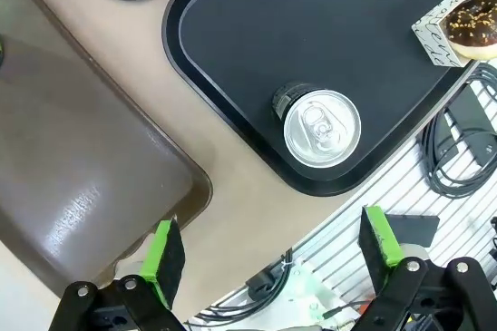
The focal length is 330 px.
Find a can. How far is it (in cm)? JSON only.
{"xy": [320, 118], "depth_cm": 21.1}
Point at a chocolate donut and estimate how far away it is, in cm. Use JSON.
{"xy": [485, 26], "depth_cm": 23.3}
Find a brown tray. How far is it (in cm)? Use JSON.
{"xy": [68, 171], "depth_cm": 33.5}
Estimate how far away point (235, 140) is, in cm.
33.2
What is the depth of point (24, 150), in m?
0.329
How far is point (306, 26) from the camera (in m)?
0.308
